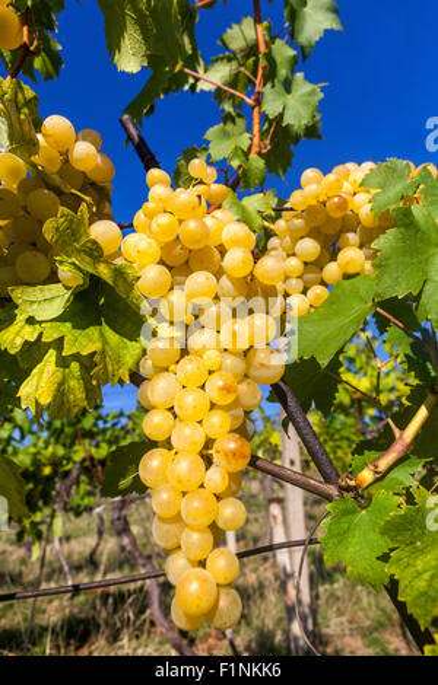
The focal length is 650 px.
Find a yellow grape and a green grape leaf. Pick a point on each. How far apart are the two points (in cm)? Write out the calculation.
Yellow grape: at (196, 592), depth ≈ 26.7 cm
Green grape leaf: at (91, 254), depth ≈ 26.5 cm
Gap across the image ≈ 14.4 cm
Depth gap = 26.7 - 26.5 = 0.2 cm
Distance = sqrt(gap across the image^2 + depth gap^2) = sqrt(14.4^2 + 0.2^2) = 14.4 cm
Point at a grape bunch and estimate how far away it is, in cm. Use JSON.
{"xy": [200, 382], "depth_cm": 29.6}
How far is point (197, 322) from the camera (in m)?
0.311
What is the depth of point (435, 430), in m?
0.391
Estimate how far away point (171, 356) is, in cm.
30.1
